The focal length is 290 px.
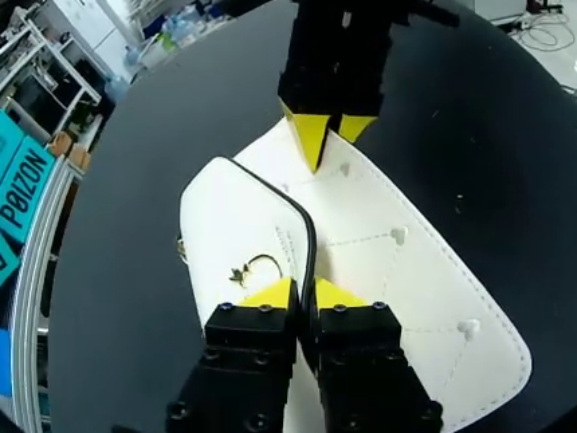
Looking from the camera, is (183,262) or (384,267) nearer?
(384,267)

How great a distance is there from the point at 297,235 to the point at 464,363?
10.1 centimetres

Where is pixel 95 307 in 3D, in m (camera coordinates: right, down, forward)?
(-0.222, 0.113, 0.262)

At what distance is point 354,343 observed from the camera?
0.262ft

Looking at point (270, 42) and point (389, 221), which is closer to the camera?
point (389, 221)

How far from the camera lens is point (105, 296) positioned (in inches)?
10.33

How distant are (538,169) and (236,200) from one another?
203mm

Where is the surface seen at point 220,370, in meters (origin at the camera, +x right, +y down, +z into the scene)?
(-0.020, 0.046, 0.073)

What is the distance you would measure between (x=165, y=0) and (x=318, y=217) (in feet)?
16.490

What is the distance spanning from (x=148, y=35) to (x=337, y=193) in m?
4.944

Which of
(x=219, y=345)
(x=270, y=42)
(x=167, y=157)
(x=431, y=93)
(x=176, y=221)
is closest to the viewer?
(x=219, y=345)

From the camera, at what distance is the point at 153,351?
0.204 metres

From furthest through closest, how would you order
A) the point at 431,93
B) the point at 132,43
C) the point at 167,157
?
the point at 132,43
the point at 167,157
the point at 431,93

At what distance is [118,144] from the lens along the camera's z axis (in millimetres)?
439

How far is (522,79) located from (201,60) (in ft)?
1.629

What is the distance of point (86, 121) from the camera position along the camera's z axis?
2894 mm

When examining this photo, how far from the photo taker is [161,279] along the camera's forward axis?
236 mm

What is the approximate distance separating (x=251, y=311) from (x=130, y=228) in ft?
0.869

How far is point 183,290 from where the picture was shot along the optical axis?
220 millimetres

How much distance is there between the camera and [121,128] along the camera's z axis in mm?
471

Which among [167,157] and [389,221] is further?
[167,157]

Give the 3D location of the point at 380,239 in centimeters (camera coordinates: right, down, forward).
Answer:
(3.9, 1.0, 11.8)

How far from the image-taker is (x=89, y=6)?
256.5 centimetres
